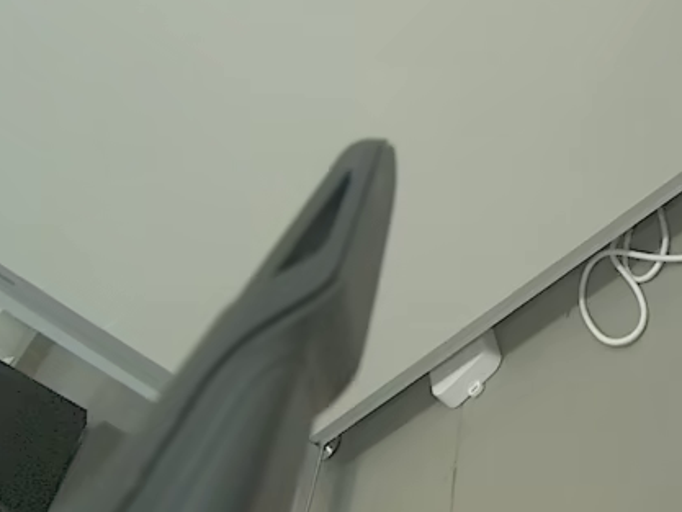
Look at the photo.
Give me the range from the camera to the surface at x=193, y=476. 71mm.
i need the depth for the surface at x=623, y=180 814mm.
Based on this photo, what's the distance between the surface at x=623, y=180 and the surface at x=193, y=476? 808mm.
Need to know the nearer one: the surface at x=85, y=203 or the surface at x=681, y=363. The surface at x=681, y=363.
